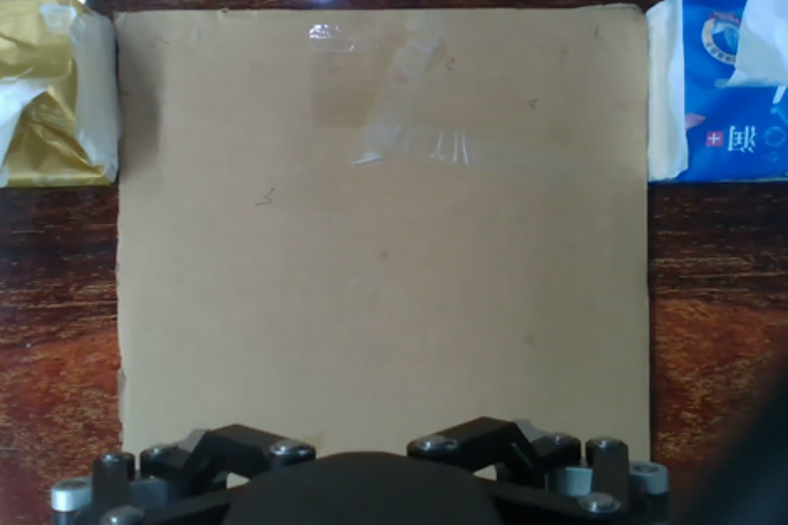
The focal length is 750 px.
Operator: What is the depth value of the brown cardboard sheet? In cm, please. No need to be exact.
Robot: around 41 centimetres
